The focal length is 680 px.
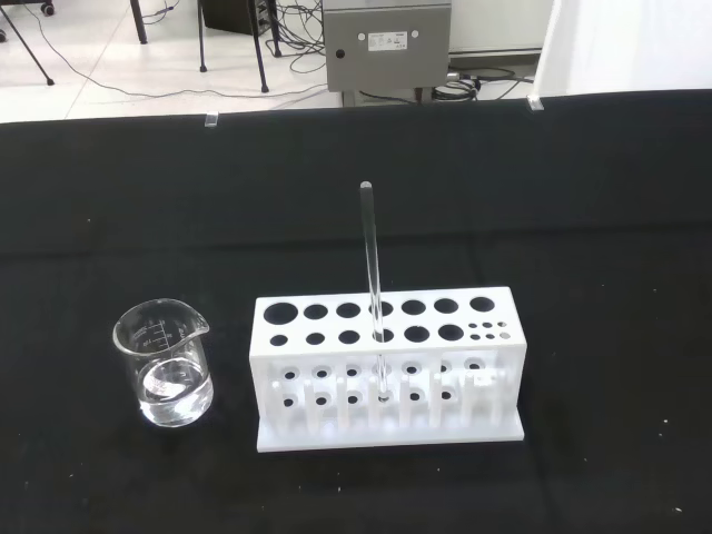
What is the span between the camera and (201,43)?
3083 millimetres

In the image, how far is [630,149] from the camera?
37.20 inches

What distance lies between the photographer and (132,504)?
55.4cm

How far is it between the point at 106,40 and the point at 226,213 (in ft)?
9.201

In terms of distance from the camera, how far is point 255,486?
1.848 ft

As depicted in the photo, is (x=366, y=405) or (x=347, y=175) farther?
(x=347, y=175)

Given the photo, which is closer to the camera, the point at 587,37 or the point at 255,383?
the point at 255,383

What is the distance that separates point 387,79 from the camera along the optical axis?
8.347 ft

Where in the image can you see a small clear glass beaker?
(166, 362)

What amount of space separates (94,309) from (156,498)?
0.840 feet

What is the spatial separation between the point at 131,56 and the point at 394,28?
4.446 ft

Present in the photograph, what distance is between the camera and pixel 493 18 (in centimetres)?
278.5

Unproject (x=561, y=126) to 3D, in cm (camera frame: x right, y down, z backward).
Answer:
(29.6, -20.8, -100.2)

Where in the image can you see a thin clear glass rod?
(371, 267)

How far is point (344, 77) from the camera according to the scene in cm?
253.0

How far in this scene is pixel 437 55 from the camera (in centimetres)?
249.5

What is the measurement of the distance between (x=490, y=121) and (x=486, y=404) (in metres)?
0.547

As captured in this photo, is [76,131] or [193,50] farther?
[193,50]

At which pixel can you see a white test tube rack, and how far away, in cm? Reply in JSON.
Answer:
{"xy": [385, 367], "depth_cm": 57.6}

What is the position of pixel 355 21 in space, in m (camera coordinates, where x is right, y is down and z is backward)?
(-0.014, -0.867, -2.401)
